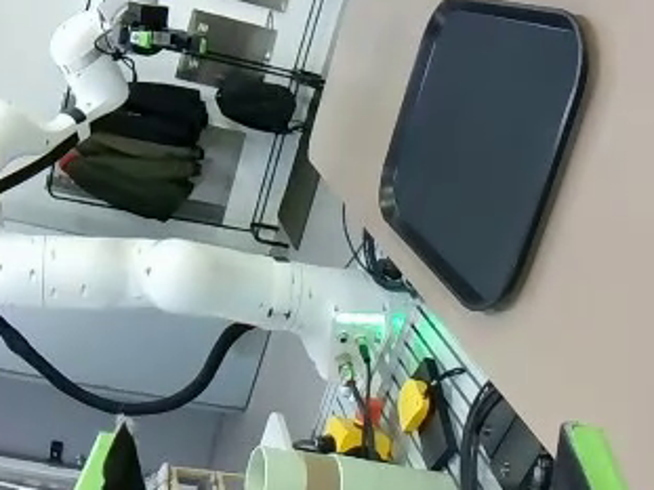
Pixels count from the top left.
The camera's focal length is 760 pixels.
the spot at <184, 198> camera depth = 446.6 centimeters
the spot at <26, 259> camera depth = 103.2 centimeters
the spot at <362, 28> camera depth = 113.0 centimeters
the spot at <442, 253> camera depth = 74.1 centimeters
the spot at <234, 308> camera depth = 111.2 centimeters
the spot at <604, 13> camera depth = 54.7 centimeters
